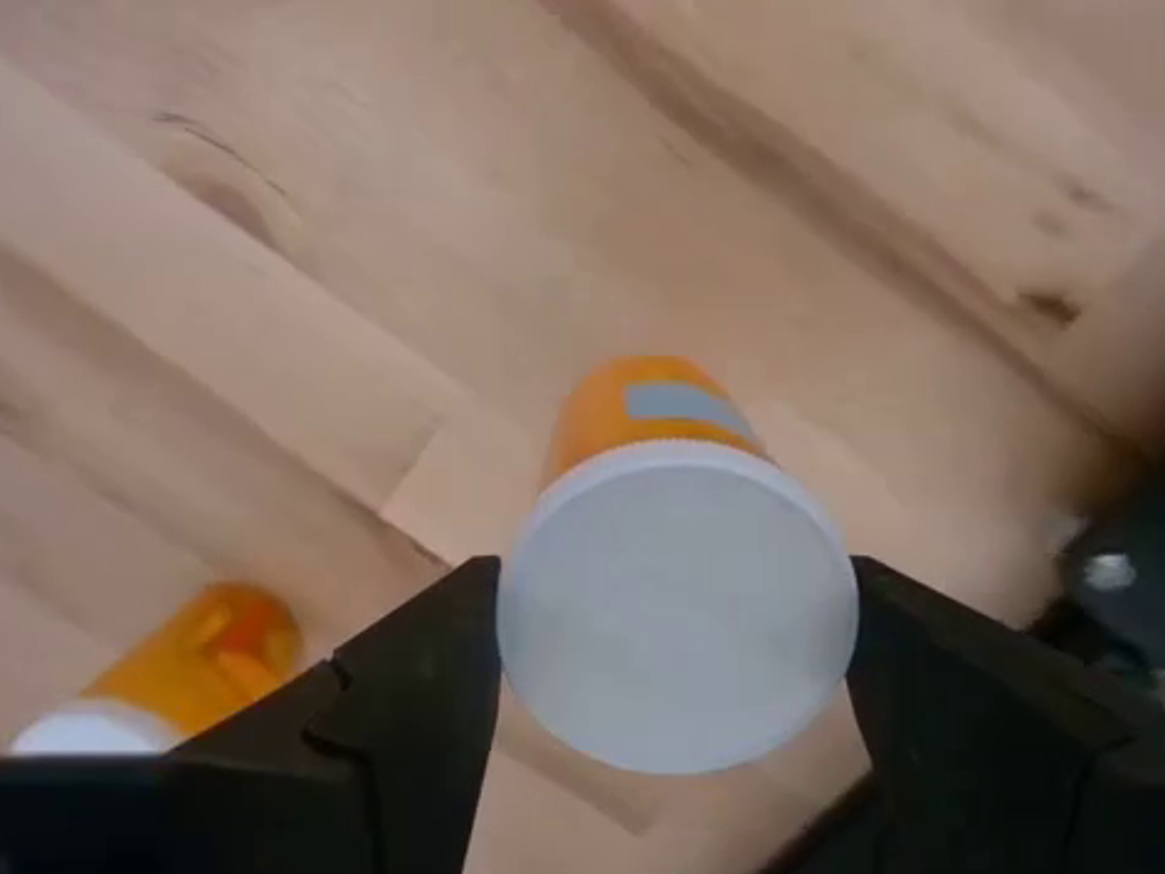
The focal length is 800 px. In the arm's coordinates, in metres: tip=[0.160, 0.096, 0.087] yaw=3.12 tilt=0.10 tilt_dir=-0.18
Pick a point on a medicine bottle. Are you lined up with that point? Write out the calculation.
Medicine bottle: pixel (657, 420)
Going straight down, the gripper lands at: (680, 585)
Gap right in the picture ~ -0.004 m
Gap up in the picture ~ 0.019 m
Picture right, in the arm's axes = (cos(yaw), sin(yaw)) = (cos(3.12), sin(3.12)) = (-1.000, 0.022)
Picture up, in the arm's axes = (-sin(yaw), cos(yaw)) = (-0.022, -1.000)
Move = gap right * picture right + gap up * picture up = -0.004 * (-1.000, 0.022) + 0.019 * (-0.022, -1.000) = (0.004, -0.019) m
New position = tip + move = (0.160, 0.096) + (0.004, -0.019) = (0.164, 0.077) m
Length of the move = sqrt(0.004**2 + (-0.019)**2) = 0.019 m
Lined up (within 0.02 m)? 0.019 < 0.02, so yes
